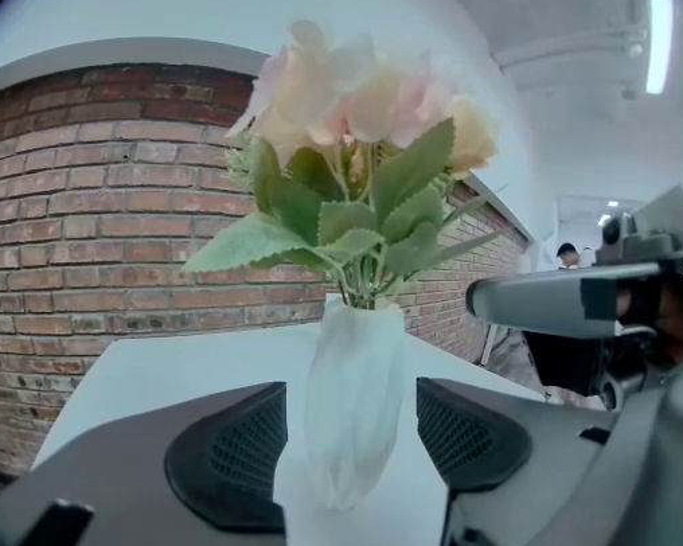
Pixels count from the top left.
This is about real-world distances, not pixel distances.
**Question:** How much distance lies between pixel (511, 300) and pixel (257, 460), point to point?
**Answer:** 5.2 inches

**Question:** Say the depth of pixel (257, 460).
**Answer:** 2.3 inches

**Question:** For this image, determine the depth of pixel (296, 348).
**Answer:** 18.1 inches

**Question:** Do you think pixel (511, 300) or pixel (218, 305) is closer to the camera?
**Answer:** pixel (511, 300)

